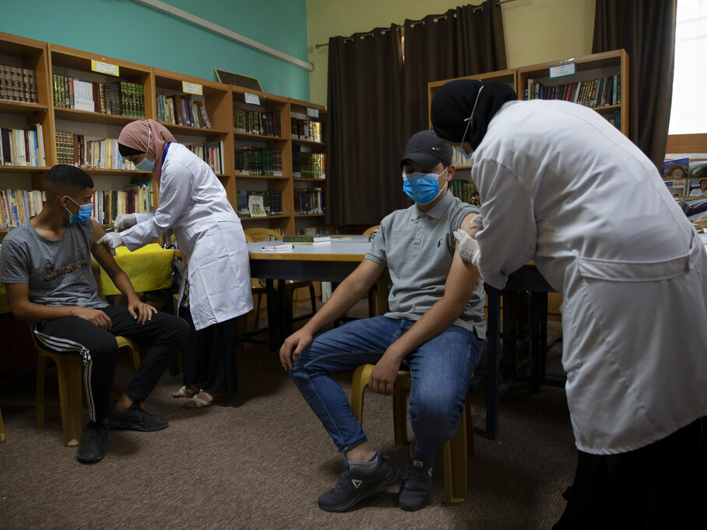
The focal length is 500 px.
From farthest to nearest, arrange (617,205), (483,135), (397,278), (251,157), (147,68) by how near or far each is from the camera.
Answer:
(251,157)
(147,68)
(397,278)
(483,135)
(617,205)

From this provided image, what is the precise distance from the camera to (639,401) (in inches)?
35.4

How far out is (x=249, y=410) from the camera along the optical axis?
89.4 inches

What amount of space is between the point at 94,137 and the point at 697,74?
4.53 meters

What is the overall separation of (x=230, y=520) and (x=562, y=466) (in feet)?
3.59

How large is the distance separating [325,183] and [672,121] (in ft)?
10.3

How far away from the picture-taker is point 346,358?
1.60m

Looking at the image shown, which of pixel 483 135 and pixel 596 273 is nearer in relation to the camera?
pixel 596 273

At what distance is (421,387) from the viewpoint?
1.36 metres

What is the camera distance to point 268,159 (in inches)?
184

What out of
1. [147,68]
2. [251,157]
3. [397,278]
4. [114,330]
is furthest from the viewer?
[251,157]

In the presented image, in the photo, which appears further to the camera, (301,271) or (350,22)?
(350,22)

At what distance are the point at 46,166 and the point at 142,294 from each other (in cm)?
97

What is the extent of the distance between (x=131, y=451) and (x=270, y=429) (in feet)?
1.75

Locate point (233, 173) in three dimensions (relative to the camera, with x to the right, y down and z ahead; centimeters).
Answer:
(-102, -78, 426)

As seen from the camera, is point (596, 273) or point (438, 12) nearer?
point (596, 273)

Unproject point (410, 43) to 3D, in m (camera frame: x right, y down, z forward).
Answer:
(0.54, -2.10, 4.80)

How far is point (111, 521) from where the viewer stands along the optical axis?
4.73ft

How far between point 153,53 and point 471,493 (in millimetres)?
3861

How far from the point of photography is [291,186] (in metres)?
4.88

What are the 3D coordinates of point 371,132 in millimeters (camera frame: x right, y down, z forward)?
(177, -1334, 5076)

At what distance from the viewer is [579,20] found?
14.1 ft

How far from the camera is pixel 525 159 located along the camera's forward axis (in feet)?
3.09
